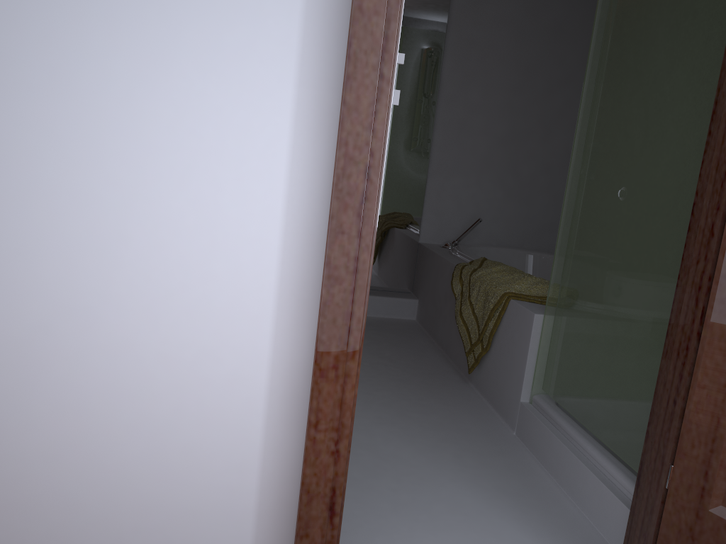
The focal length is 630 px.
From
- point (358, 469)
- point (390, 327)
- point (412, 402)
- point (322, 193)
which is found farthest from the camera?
point (390, 327)

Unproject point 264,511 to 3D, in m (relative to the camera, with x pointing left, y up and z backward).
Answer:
(0.19, -0.47, -1.24)

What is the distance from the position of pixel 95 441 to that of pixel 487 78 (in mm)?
3256

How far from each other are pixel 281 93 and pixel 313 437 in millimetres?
625

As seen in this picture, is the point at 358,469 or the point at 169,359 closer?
the point at 169,359

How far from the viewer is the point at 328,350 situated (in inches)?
44.9

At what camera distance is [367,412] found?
7.60 ft

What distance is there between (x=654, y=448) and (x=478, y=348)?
4.10 ft

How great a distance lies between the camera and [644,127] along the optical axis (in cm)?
175

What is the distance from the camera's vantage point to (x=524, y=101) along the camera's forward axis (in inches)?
151

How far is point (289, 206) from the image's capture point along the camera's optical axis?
1134 millimetres

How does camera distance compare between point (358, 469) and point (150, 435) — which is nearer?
point (150, 435)

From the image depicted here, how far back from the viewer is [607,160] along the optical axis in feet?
6.33

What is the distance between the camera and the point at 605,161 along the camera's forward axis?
1940 millimetres

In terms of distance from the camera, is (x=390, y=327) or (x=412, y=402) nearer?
(x=412, y=402)

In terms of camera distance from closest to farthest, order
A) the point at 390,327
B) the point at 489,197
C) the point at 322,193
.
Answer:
the point at 322,193
the point at 390,327
the point at 489,197

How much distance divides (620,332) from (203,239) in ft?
4.04

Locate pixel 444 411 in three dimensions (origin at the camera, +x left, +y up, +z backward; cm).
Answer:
(-31, -54, -242)

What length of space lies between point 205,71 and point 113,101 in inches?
6.4

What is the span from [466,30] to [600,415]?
2.64m

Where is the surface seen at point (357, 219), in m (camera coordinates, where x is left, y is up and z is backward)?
(0.01, 0.09, -1.10)

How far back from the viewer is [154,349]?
3.77ft

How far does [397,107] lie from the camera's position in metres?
3.72
